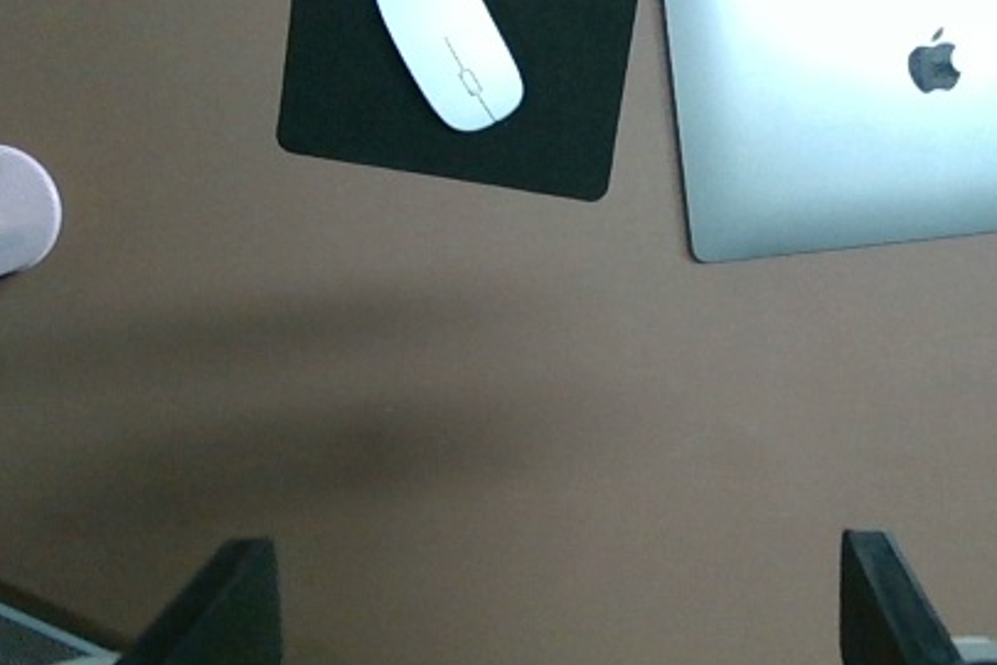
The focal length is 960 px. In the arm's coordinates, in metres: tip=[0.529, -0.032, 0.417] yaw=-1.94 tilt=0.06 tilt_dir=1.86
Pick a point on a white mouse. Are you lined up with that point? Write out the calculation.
White mouse: at (446, 35)
Going straight down, the gripper lands at: (643, 210)
Error right in the image ≈ -0.111 m
Error up in the image ≈ 0.106 m
Image right, in the arm's axes = (cos(yaw), sin(yaw)) = (cos(-1.94), sin(-1.94)) = (-0.361, -0.933)
Image up, in the arm's axes = (-sin(yaw), cos(yaw)) = (0.933, -0.361)
Move = error right × image right + error up × image up = -0.111 × (-0.361, -0.933) + 0.106 × (0.933, -0.361) = (0.139, 0.065) m
Target = tip + move = (0.529, -0.032) + (0.139, 0.065) = (0.668, 0.033) m
Length of the move = √(0.139² + 0.065²) = 0.153 m
Lined up (within 0.02 m)? 0.153 ≥ 0.02, so no
